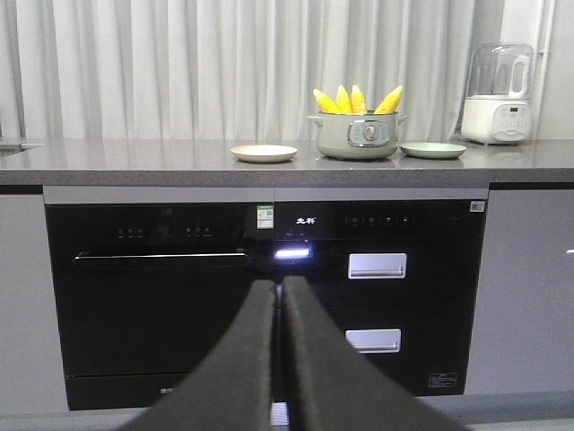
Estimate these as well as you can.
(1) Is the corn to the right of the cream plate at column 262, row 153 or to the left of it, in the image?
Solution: right
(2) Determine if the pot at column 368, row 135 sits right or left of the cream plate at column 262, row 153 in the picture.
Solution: right
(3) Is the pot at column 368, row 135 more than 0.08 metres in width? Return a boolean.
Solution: true
